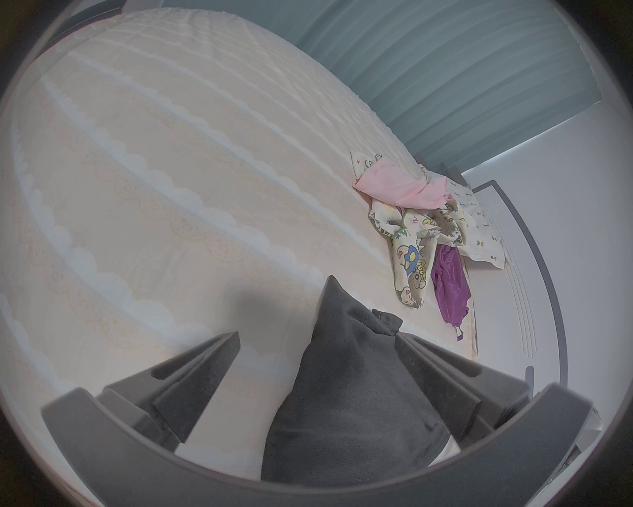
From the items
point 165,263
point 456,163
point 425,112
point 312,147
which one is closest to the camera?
point 165,263

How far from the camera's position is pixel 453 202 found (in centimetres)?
26.6

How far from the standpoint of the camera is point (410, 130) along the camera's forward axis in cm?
106.0

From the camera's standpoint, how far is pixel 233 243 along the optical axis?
0.117 metres

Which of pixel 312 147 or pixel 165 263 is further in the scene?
pixel 312 147

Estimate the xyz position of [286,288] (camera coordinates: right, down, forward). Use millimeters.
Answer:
(-23, 27, 133)

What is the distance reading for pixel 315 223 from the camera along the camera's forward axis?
0.176 m

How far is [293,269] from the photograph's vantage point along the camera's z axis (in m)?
0.142

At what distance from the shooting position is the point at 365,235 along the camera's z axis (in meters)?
0.228

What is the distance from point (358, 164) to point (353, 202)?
0.327 ft

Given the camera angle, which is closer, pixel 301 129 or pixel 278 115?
pixel 278 115

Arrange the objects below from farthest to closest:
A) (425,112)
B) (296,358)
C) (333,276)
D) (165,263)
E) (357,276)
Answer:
1. (425,112)
2. (357,276)
3. (333,276)
4. (296,358)
5. (165,263)

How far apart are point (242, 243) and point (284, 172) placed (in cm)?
9.6

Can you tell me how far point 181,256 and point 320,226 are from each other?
0.421 feet

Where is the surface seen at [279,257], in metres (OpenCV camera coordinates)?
(-0.030, 0.003, 0.137)

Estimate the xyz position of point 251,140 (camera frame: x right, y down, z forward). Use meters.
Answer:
(-0.070, -0.122, 0.158)

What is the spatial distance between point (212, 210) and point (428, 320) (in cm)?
38.5

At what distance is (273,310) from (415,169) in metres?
1.032

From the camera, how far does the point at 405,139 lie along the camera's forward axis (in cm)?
113.7

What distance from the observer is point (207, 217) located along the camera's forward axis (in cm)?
11.0

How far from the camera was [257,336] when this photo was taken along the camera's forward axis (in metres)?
0.107

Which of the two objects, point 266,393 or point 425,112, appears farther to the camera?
point 425,112

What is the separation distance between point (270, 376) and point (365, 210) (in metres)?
0.240
